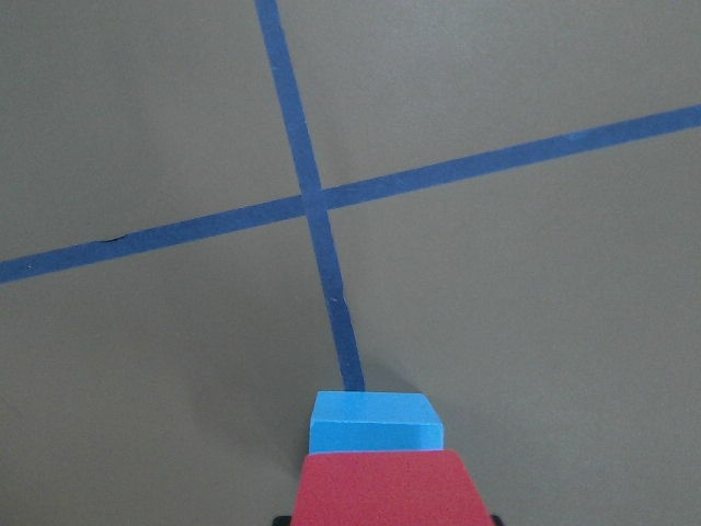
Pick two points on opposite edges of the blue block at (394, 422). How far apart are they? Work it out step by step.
Actual size: about 5.0 cm
Endpoints: (310, 422), (441, 422)
Size in the image = 441 - 310 = 131 px
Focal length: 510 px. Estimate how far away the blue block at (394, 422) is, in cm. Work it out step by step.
Distance from the camera = focal length * actual size / size in the image = 510 * 5.0 / 131 = 19.5 cm
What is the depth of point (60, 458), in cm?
24.1
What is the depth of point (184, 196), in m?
0.240
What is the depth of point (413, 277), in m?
0.239
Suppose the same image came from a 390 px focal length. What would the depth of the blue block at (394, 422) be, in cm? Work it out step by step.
Distance from the camera = focal length * actual size / size in the image = 390 * 5.0 / 131 = 14.9 cm
